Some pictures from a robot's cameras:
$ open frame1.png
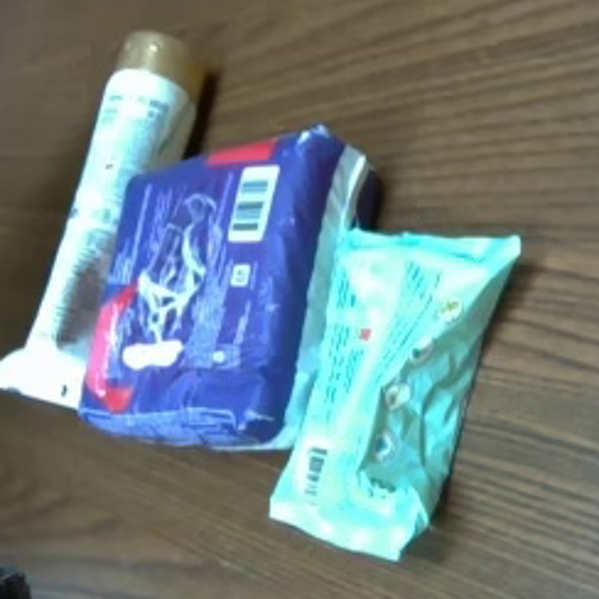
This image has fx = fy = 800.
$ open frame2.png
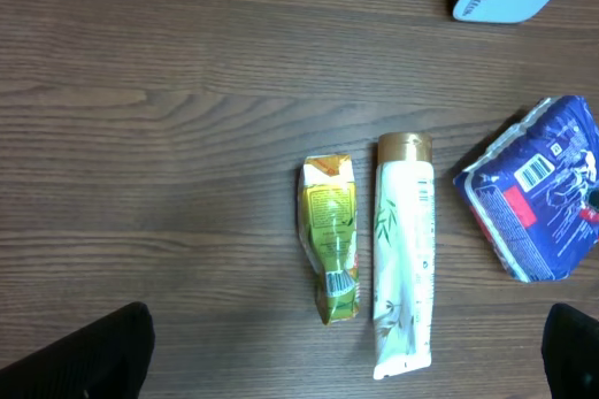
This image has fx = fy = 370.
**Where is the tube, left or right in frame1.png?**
left

